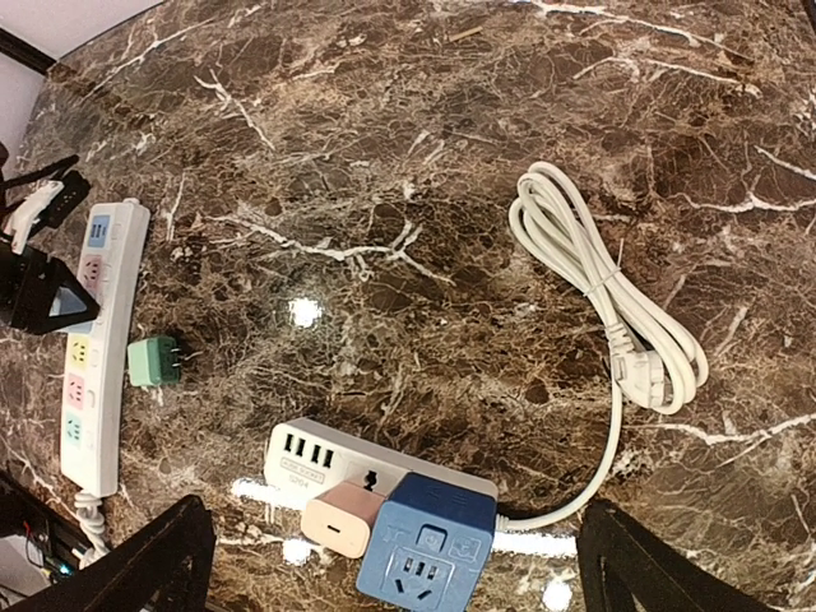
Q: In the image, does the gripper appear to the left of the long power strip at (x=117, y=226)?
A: nope
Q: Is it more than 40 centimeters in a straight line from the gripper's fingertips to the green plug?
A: nope
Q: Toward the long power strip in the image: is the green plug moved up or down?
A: up
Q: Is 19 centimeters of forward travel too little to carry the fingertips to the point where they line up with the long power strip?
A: yep
